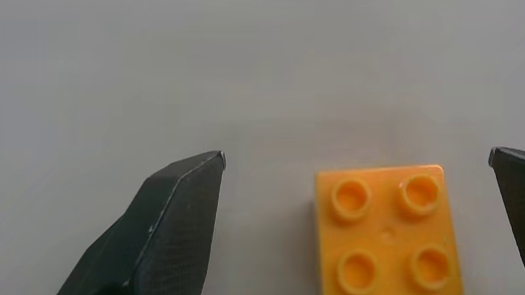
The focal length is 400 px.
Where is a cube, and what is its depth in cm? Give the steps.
Location: (389, 238)
Edge pixels: (318, 242), (453, 233)
Span in pixels = sqrt((453 - 318)**2 + (242 - 233)**2) = 135 px
Actual span ~ 3.1 cm
Depth = focal length * actual span / span in pixels = 400 * 3.1 / 135 = 9.2 cm
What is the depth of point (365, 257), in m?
0.089
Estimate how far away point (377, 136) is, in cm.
12.3
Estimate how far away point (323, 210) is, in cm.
9.3
